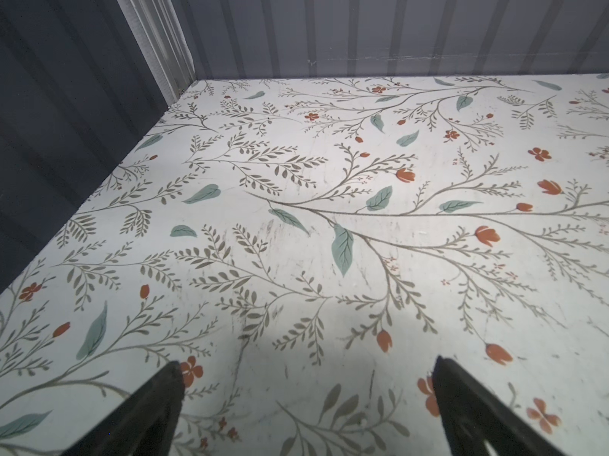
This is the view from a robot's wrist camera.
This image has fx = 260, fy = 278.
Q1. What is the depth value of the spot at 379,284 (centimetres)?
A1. about 16 centimetres

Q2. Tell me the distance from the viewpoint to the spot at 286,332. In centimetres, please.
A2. about 15 centimetres

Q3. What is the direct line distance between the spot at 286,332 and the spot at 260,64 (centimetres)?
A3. about 37 centimetres

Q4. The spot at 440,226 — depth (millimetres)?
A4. about 178 millimetres

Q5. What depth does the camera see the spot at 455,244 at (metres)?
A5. about 0.17 metres

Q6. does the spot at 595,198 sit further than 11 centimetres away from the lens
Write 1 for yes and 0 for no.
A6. 1

